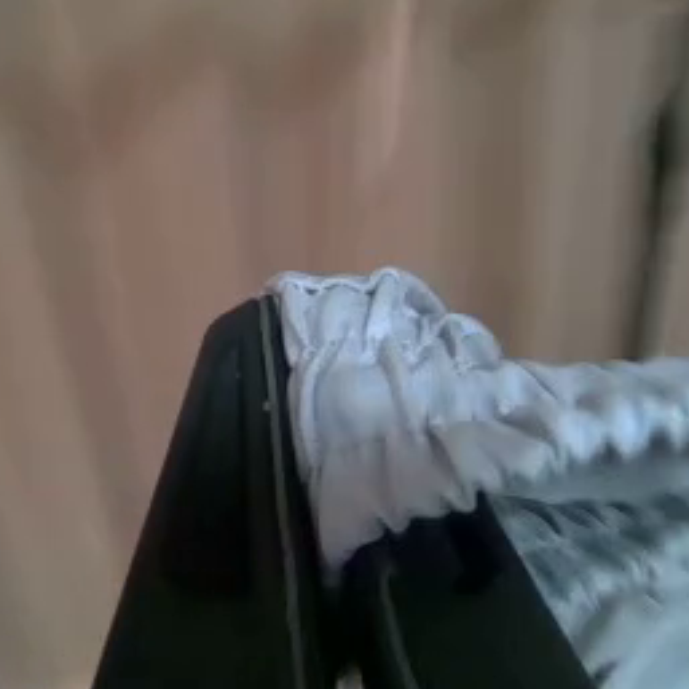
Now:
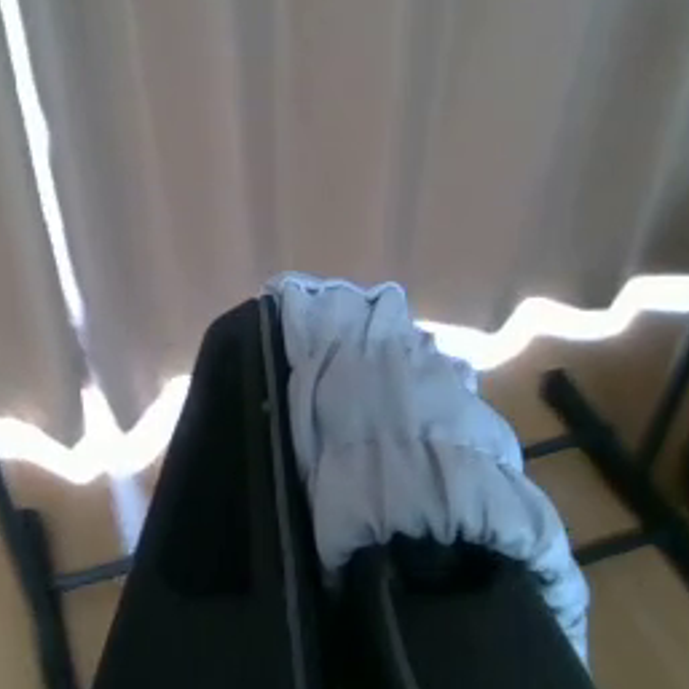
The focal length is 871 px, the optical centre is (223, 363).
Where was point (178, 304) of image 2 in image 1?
[59, 643]
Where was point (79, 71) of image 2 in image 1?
out of view
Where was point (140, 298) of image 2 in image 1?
[17, 643]
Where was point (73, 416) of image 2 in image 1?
out of view
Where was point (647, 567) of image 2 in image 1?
out of view
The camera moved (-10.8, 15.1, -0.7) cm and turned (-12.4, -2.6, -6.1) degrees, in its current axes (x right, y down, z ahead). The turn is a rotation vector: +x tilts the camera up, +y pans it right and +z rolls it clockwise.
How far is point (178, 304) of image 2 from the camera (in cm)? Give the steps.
Match in image 1: (59, 643)
Lens distortion: small
Corrected for the turn = (59, 643) rotated by (12.4, 2.6, 6.1) degrees = (88, 429)
Disparity in y = 429 - 304 = 125 px
Pixels from centre = 429 - 363 = 66 px
Depth = (focal length * move down - pixels from centre * move ahead) / disparity = (871 * 15.1 - 66 * (-0.7)) / 125 = (13152.1 - (-46.2)) / 125 = 13198.3 / 125 = 105.6 cm
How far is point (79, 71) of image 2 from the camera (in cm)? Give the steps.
Match in image 1: out of view, so can't triangulate
Depth by eye ~ 83.4 cm
